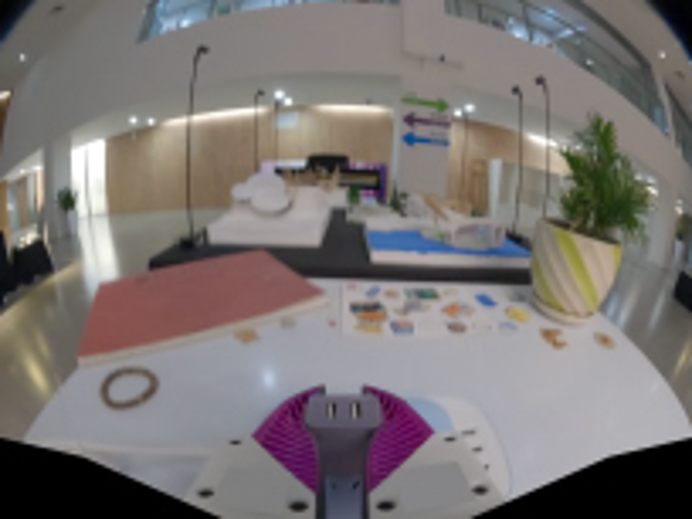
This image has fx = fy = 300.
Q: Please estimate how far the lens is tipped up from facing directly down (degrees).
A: 73
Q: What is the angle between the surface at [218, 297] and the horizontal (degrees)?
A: 3
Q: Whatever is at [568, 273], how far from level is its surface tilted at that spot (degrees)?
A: 81
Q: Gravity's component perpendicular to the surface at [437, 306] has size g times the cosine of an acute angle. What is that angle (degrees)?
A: 2
